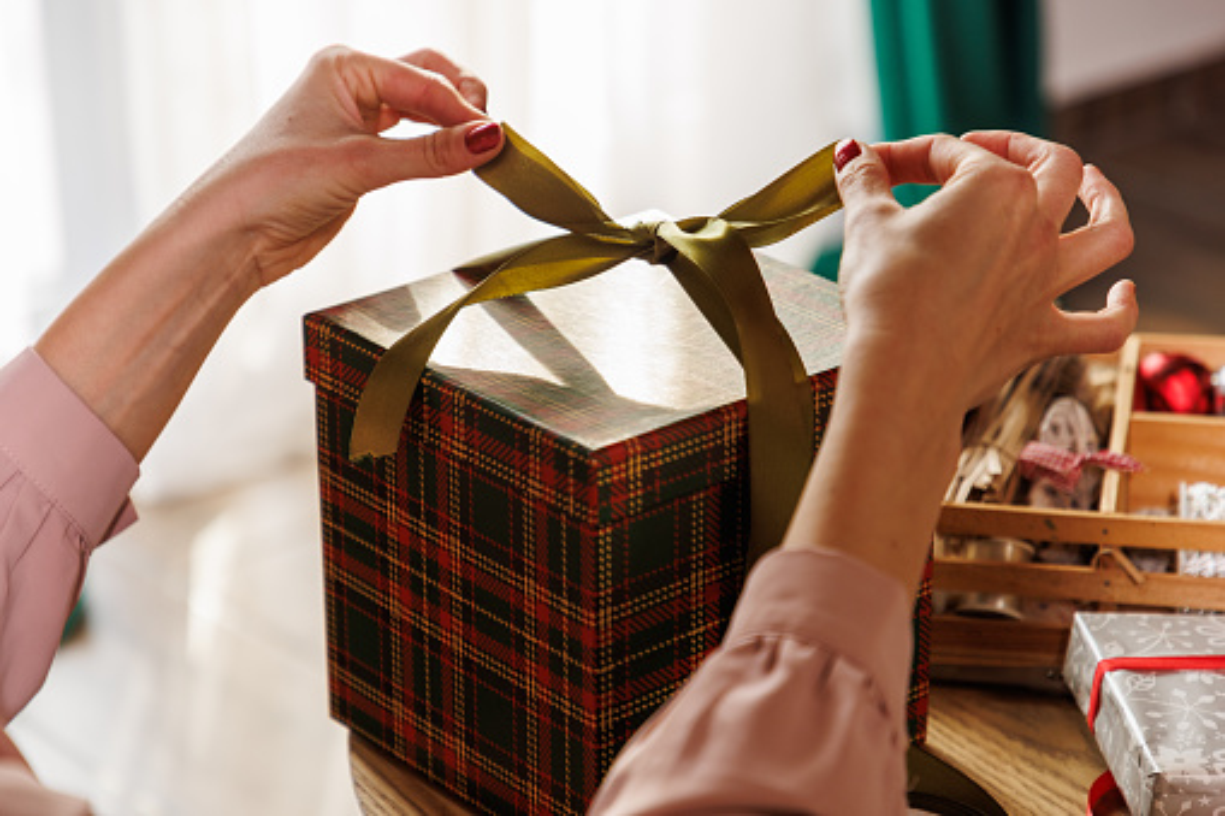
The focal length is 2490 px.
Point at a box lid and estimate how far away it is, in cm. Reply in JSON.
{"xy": [590, 355], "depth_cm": 128.5}
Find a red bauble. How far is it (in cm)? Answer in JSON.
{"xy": [1175, 383], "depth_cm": 160.5}
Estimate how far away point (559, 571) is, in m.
1.21
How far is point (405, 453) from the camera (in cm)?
128.0
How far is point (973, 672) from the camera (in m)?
1.41
